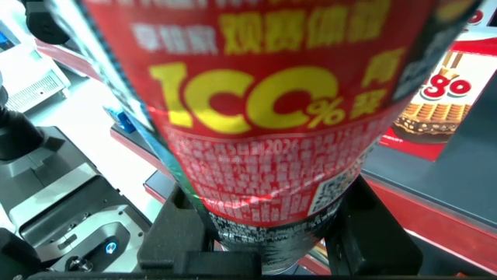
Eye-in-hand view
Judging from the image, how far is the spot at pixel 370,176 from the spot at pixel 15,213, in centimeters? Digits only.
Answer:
54.9
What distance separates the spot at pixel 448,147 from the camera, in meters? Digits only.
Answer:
0.287
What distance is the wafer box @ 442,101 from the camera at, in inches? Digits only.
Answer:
8.9
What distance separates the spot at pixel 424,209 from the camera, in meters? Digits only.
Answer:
0.253
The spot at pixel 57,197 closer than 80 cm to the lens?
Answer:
Yes
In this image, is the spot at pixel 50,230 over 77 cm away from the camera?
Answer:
No
